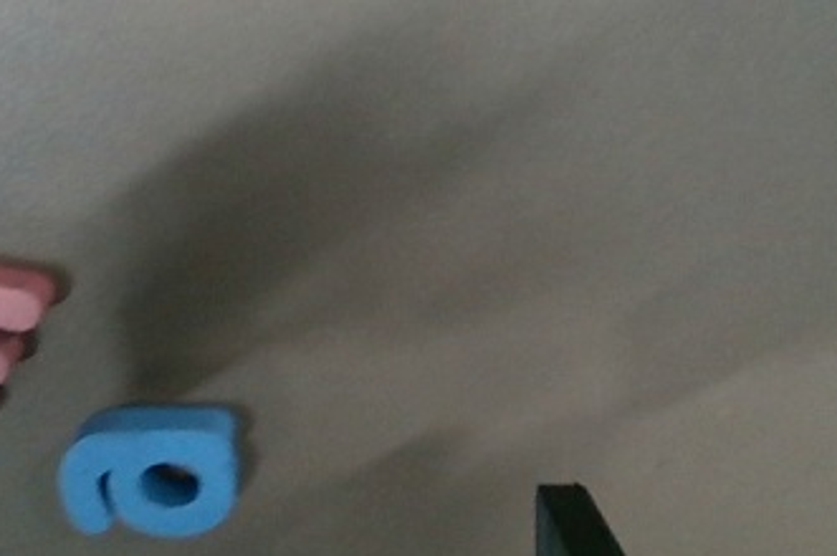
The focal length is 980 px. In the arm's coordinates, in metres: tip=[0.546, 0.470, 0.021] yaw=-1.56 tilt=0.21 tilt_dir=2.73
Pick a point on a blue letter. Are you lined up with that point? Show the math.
Blue letter: pixel (152, 468)
Spot straight below the gripper: (266, 423)
Gap right in the image ≈ -0.022 m
Gap up in the image ≈ -0.009 m
Image right, in the arm's axes = (cos(yaw), sin(yaw)) = (cos(-1.56), sin(-1.56)) = (0.011, -1.000)
Image up, in the arm's axes = (-sin(yaw), cos(yaw)) = (1.000, 0.011)
Move = gap right * image right + gap up * image up = -0.022 * (0.011, -1.000) + (-0.009) * (1.000, 0.011) = (-0.009, 0.022) m
Target = tip + move = (0.546, 0.470) + (-0.009, 0.022) = (0.537, 0.492) m
Distance to move = sqrt((-0.009)^2 + 0.022^2) = 0.024 m
Lined up (within 0.02 m)? 0.024 >= 0.02, so no
